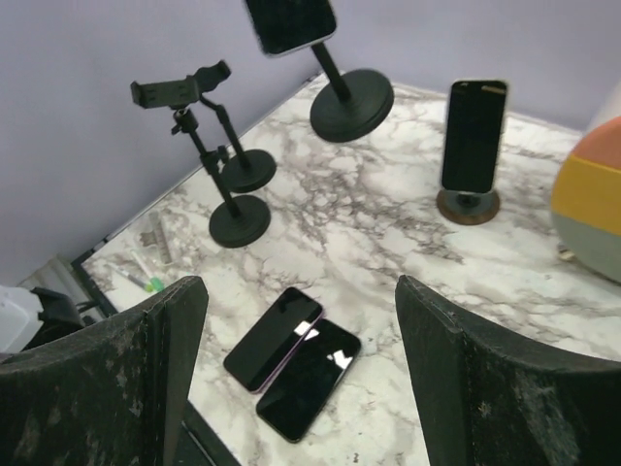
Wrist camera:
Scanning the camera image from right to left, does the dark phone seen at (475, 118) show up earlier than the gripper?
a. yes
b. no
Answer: a
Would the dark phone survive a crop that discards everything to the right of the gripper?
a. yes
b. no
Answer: b
